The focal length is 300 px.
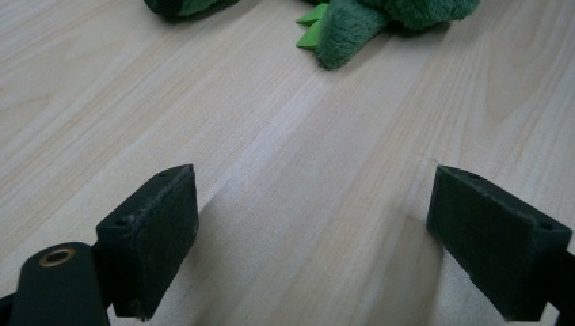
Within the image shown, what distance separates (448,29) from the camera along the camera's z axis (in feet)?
0.490

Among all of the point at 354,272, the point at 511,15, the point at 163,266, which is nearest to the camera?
the point at 163,266

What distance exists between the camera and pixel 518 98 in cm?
12.9

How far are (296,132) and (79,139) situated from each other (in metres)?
0.089

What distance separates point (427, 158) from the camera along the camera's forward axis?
115 millimetres

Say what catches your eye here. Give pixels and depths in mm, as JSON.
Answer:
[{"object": "green plush garment", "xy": [379, 16], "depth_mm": 137}]

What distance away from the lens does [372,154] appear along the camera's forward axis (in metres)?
0.116

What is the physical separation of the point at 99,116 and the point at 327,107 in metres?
0.097

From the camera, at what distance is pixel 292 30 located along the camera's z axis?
0.149 metres

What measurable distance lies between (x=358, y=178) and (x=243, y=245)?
4.9 cm

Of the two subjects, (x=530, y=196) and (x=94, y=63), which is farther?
(x=94, y=63)

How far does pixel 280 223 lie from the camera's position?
0.340 feet

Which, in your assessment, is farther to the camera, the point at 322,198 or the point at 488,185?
the point at 322,198

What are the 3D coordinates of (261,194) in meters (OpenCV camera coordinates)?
(-0.010, 0.012, 0.108)

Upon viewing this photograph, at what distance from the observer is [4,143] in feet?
0.388

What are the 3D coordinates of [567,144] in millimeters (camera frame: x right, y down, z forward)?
(113, -8, 118)

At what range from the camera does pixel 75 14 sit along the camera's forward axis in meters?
0.155
